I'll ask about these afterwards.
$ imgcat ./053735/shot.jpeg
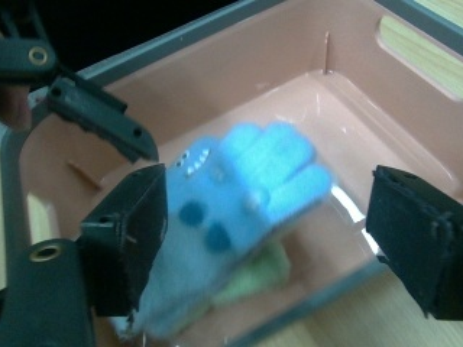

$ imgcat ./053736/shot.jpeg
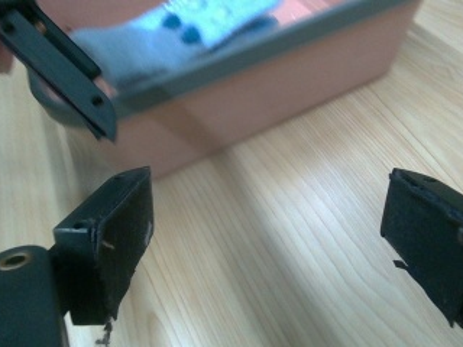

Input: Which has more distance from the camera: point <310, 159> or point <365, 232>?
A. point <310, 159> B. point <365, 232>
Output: A. point <310, 159>
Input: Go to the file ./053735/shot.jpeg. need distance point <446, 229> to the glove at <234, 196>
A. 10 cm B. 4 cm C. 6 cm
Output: A. 10 cm
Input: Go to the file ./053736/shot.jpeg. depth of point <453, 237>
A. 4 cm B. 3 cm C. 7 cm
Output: C. 7 cm
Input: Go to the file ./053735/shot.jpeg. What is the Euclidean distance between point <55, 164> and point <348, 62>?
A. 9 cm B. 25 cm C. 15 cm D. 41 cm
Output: B. 25 cm
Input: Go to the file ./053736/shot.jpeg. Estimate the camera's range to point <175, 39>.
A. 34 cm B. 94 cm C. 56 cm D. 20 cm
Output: D. 20 cm
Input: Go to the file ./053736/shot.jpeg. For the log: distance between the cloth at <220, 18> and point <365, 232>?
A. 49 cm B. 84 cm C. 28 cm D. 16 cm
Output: D. 16 cm
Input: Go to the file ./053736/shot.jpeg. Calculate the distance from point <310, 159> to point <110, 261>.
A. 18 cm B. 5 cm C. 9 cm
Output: A. 18 cm
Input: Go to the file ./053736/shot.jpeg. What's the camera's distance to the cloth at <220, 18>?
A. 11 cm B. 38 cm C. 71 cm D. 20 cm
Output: D. 20 cm
